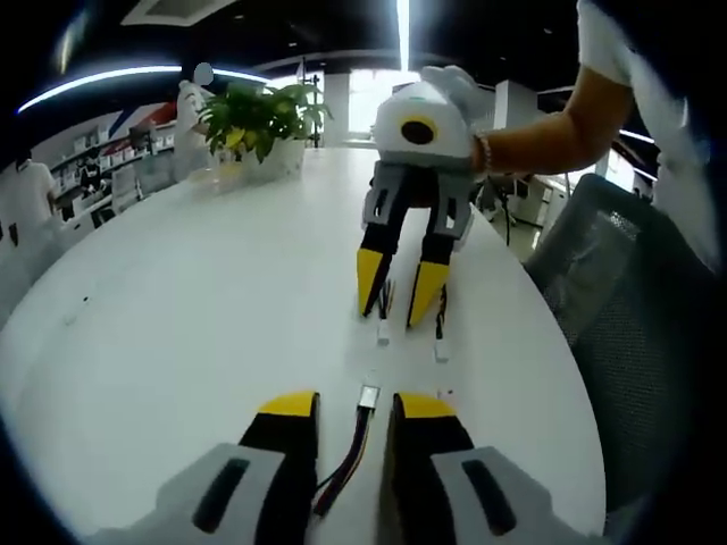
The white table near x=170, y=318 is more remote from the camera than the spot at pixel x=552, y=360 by 2.4 cm.
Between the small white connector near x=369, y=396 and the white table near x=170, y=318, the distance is 19.0 cm.
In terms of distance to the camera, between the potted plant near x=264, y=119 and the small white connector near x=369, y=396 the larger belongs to the potted plant.
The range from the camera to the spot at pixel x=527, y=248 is 213.6 cm.
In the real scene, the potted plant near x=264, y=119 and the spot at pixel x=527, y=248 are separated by 264.0 cm, point to point.
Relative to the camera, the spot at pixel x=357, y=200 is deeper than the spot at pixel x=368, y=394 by 31.4 cm.
